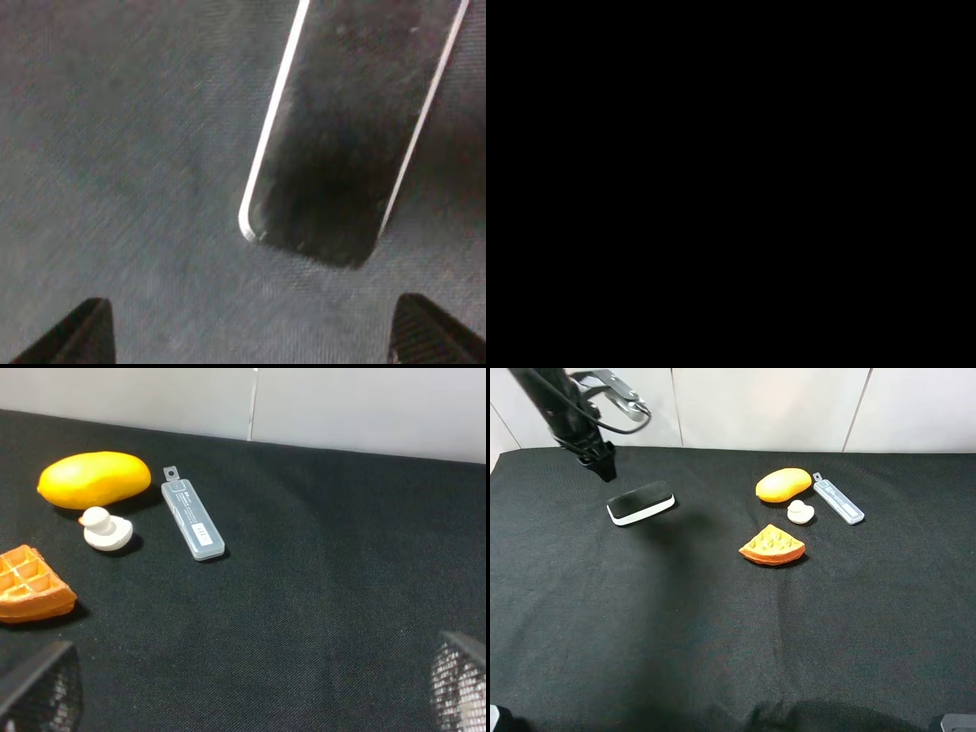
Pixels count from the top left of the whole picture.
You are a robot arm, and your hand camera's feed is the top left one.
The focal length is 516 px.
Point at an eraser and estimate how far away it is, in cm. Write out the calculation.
Pixel: (356, 119)
Edge pixels: (272, 93), (418, 139)
Size in the image = sqrt((418 - 272)**2 + (139 - 93)**2) = 153 px
Actual size ~ 6.1 cm
Distance from the camera = focal length * actual size / size in the image = 516 * 6.1 / 153 = 20.6 cm
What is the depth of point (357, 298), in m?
0.238
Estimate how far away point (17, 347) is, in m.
0.279
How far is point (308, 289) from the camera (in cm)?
24.2
